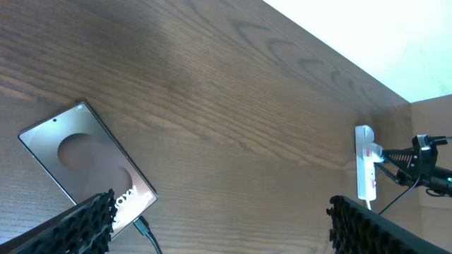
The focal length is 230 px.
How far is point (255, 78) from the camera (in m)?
0.474
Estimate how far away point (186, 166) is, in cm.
36.0
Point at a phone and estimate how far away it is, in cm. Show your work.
Pixel: (71, 143)
Endpoints: (51, 117), (133, 221)
Size in pixels = √((133 − 51)² + (221 − 117)²) = 132 px
True size ≈ 16.0 cm
Depth = focal length × true size ÷ size in pixels = 230 × 16.0 ÷ 132 = 27.9 cm
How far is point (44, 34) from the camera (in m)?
0.282
